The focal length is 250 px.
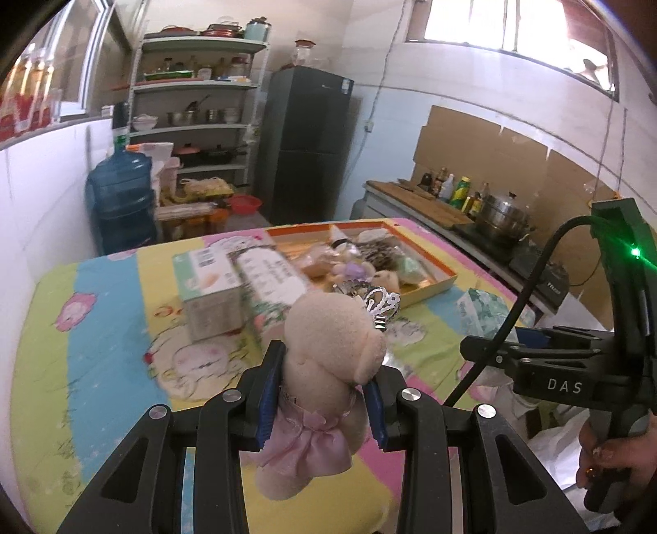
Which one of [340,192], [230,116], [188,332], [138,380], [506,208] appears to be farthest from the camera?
[340,192]

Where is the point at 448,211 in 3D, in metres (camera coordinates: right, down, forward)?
(0.702, -0.391, 1.269)

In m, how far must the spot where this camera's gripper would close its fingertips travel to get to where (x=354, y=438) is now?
0.051

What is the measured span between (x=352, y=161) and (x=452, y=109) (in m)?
1.098

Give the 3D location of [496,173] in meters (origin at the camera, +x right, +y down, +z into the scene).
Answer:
(1.050, -0.657, 1.175)

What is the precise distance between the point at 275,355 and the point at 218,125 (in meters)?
2.059

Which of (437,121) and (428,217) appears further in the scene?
(437,121)

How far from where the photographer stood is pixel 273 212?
210.3 centimetres

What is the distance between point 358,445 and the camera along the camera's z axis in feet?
0.317

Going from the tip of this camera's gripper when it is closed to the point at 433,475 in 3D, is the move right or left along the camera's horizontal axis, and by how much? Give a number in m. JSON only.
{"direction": "right", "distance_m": 0.026}

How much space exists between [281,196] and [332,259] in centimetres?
183.1

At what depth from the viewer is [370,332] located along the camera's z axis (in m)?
0.097

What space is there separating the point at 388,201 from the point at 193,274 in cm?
121.4

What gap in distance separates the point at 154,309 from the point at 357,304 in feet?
0.962

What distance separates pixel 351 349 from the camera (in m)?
0.092

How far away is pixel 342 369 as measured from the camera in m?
0.092

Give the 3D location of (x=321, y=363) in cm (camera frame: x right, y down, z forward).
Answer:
(-0.1, 3.2, 9.4)

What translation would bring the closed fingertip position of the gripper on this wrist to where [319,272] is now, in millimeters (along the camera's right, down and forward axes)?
(-7, -48, 252)

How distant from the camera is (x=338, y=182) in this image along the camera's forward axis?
2314mm

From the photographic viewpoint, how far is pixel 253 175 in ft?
7.265

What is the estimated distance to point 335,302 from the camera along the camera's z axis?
102 mm

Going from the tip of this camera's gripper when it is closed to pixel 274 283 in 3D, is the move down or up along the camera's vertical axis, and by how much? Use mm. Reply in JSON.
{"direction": "up", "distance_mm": 32}

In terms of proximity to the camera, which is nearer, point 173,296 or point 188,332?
point 188,332

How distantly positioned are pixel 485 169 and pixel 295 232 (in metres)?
1.430

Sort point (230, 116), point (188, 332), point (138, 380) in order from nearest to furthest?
point (138, 380) < point (188, 332) < point (230, 116)

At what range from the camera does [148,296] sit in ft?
0.959

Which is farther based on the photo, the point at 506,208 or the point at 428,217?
the point at 428,217
